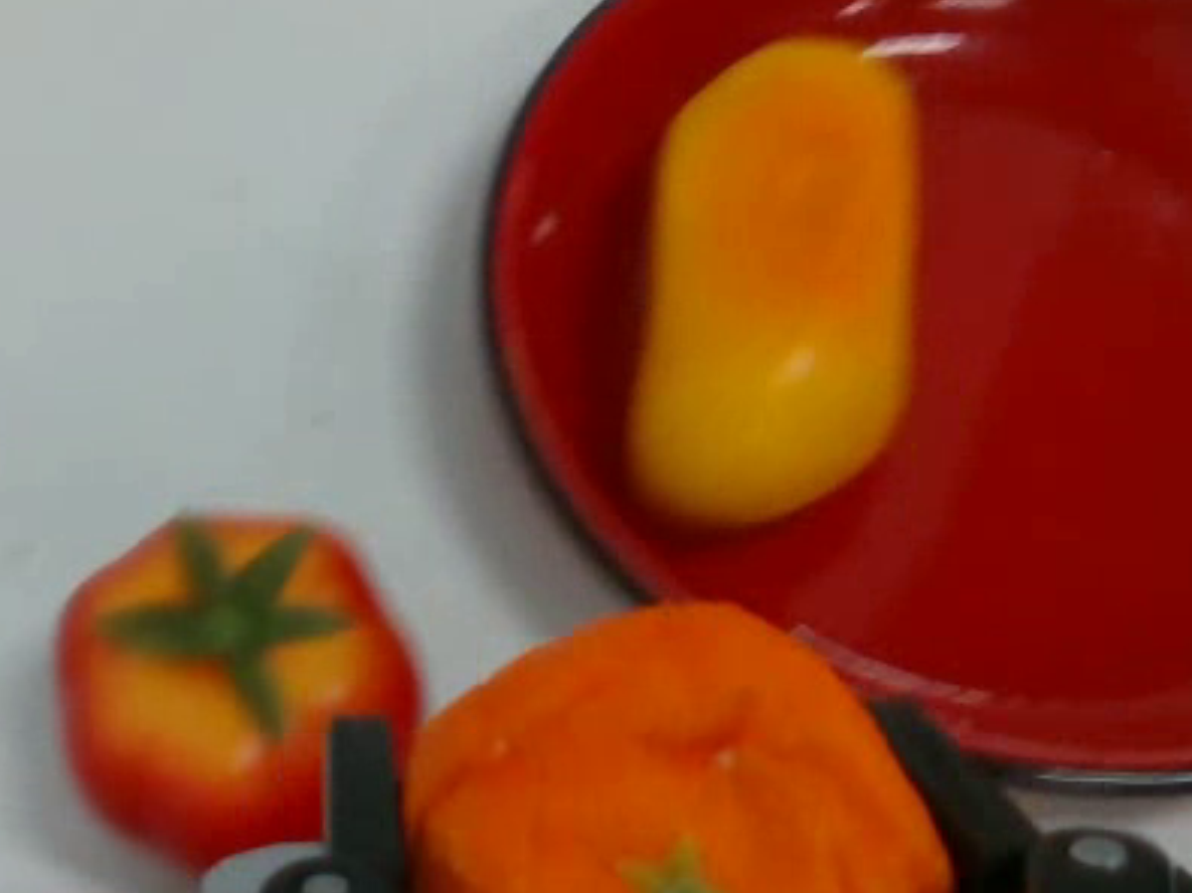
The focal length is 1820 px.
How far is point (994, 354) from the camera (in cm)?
43.8
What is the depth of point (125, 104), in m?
0.485
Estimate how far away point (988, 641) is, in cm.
40.1
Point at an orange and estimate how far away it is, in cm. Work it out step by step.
Position in the image: (686, 843)
Endpoints: (415, 864), (936, 830)
Size in the image = sqrt((936 - 415)**2 + (864 - 830)**2) = 522 px
Real size ~ 4.6 cm
Distance = focal length * real size / size in the image = 1820 * 4.6 / 522 = 16.0 cm
